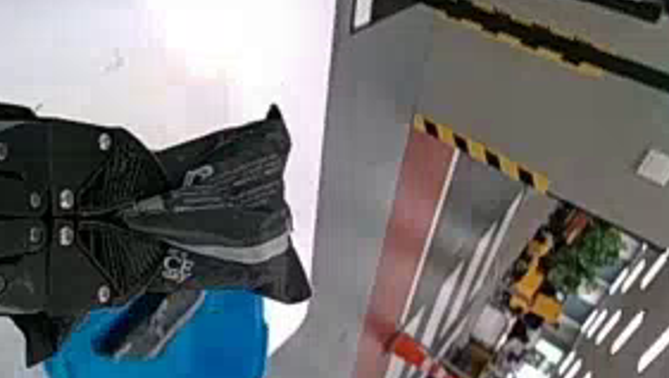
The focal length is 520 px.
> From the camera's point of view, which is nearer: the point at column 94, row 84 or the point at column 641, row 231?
point at column 94, row 84
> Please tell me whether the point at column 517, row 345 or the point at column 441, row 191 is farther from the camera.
point at column 517, row 345
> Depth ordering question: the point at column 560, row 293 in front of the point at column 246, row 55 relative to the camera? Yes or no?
no
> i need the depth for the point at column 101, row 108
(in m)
0.39
